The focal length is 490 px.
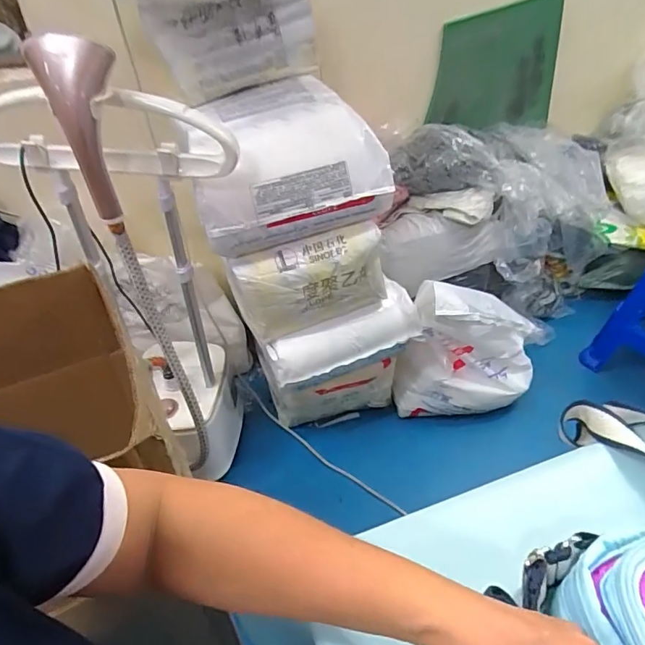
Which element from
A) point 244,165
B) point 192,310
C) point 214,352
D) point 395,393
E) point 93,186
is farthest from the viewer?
point 395,393

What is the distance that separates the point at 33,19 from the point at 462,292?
110.0 centimetres

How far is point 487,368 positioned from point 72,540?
3.826ft

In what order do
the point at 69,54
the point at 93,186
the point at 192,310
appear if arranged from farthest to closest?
the point at 192,310 → the point at 93,186 → the point at 69,54

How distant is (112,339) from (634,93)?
179.8cm

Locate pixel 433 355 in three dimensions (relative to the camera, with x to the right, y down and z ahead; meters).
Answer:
(0.292, 0.085, 1.267)

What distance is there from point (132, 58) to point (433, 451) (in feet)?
3.795

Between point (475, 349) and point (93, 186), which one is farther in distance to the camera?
point (475, 349)

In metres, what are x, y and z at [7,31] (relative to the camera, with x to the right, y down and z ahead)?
(-0.790, -0.729, 1.242)

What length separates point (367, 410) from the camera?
1.335 m

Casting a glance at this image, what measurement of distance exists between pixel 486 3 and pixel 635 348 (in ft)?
3.289

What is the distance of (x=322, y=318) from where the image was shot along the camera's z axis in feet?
3.512

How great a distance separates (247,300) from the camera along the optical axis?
1002 mm

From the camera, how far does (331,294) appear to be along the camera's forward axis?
1.026 m

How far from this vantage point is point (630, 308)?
1339mm

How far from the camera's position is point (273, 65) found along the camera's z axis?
3.100 feet

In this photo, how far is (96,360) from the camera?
816 millimetres

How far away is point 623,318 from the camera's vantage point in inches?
54.06

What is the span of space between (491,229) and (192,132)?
81.1 cm

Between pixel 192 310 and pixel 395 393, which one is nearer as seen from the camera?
pixel 192 310

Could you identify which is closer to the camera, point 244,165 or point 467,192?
point 244,165

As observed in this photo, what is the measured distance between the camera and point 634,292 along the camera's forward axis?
1348mm

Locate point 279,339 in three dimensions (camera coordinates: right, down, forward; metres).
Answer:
(-0.096, 0.039, 1.075)
